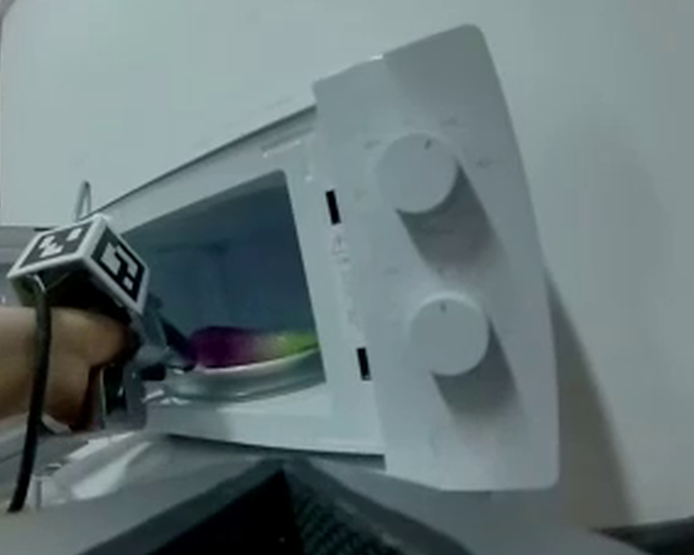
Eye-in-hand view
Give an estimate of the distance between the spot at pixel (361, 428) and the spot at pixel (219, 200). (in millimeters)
Around 192 millimeters.
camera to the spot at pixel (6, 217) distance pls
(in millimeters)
Around 1088 millimeters.
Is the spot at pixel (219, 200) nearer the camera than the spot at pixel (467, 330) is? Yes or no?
No.
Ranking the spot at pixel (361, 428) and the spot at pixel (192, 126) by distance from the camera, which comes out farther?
The spot at pixel (192, 126).
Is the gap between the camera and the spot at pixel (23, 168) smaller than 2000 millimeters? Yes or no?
Yes.
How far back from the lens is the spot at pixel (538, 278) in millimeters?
Around 161 millimeters.
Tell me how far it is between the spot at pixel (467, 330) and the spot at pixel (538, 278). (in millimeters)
Around 40 millimeters.
